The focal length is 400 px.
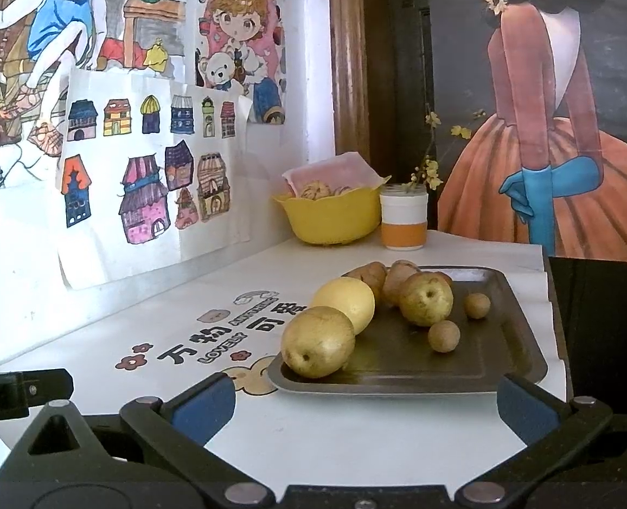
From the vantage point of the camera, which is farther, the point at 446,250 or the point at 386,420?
the point at 446,250

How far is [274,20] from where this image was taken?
0.719 m

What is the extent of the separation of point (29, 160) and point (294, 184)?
0.453m

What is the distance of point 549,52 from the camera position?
0.755 meters

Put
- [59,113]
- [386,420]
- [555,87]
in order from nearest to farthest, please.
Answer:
[386,420] → [59,113] → [555,87]

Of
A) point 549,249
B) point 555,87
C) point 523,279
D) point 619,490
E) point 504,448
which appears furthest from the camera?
point 549,249

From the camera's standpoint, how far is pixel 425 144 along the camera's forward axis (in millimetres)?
967

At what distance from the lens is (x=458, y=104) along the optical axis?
35.43 inches

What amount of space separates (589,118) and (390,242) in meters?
0.588

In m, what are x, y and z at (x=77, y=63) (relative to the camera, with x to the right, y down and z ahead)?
(-0.288, -0.228, 0.386)

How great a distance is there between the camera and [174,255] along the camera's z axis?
547 millimetres

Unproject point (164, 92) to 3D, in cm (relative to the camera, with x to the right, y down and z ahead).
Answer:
(-20.9, -22.2, 50.5)

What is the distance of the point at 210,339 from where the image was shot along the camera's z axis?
0.389 meters

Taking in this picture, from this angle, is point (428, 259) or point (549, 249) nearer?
point (428, 259)

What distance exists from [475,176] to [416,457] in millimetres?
849

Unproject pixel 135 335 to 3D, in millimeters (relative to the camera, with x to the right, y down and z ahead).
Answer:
(-194, 84, 405)

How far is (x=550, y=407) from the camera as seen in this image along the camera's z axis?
8.2cm

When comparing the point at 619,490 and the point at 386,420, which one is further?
the point at 386,420

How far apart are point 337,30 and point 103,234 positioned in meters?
0.630

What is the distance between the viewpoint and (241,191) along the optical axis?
2.270 ft

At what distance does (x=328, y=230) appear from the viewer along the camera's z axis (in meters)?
0.702

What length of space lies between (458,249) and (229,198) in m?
0.394

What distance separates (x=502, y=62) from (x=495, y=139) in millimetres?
196
